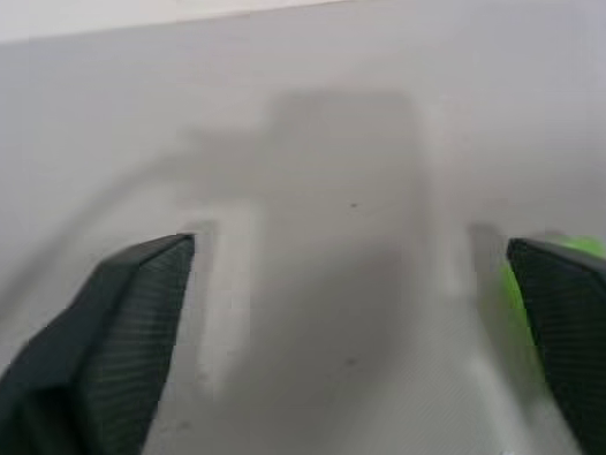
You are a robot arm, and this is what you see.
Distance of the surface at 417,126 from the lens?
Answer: 0.131 meters.
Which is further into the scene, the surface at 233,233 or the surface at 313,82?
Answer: The surface at 313,82.
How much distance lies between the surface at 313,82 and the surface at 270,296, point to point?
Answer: 0.073 meters.
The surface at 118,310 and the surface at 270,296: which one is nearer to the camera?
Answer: The surface at 118,310.
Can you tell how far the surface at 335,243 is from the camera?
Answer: 0.113 meters.
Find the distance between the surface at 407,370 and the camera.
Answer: 0.094 meters.
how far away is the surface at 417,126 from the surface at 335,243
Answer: 0.046 meters.
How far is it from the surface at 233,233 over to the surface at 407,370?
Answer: 0.053 meters.
